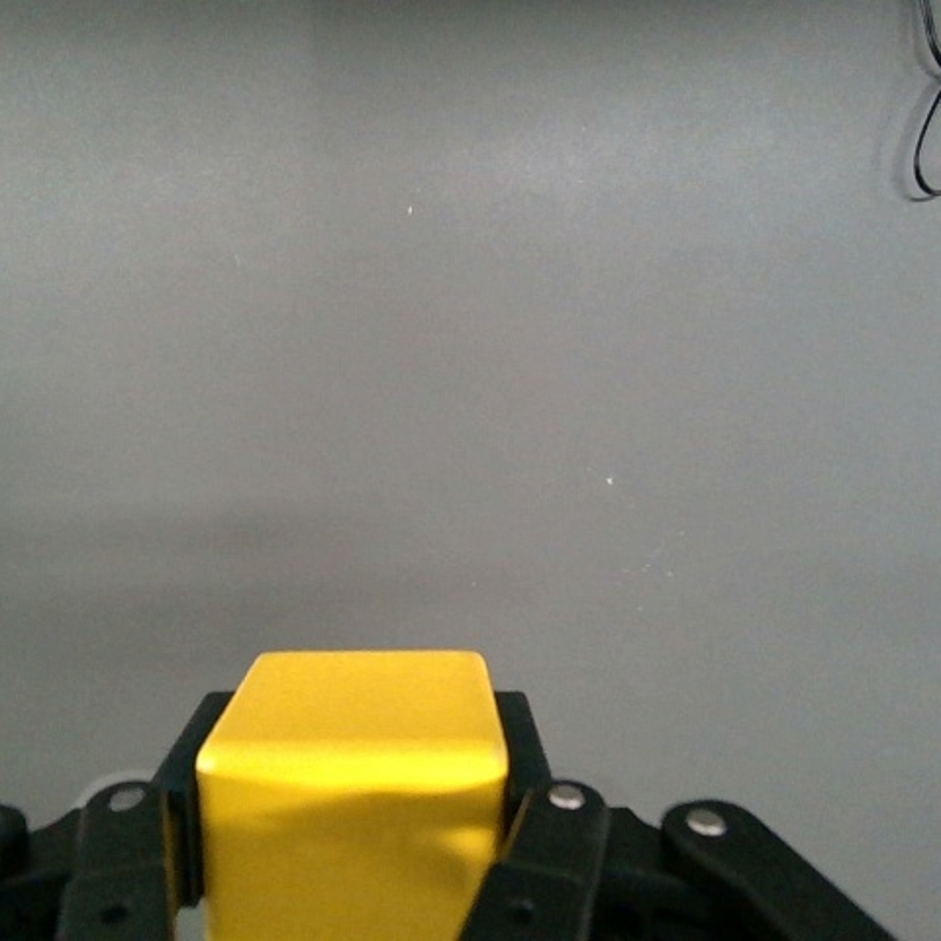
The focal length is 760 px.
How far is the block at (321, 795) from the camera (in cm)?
11.6
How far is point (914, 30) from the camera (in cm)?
47.2
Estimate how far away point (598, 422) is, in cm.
53.5
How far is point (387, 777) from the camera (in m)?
0.11
